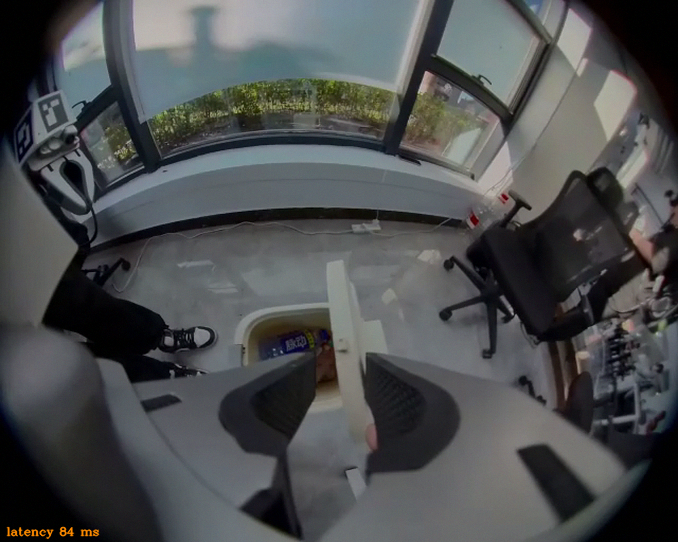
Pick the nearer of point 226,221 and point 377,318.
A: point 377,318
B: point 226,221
A
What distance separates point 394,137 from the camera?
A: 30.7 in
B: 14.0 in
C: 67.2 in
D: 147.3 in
A
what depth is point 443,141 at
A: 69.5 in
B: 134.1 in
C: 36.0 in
C
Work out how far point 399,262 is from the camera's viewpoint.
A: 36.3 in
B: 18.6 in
A
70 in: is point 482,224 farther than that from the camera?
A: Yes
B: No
B
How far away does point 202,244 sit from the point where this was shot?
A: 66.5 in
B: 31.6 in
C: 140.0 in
B
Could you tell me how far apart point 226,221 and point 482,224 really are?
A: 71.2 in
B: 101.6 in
A
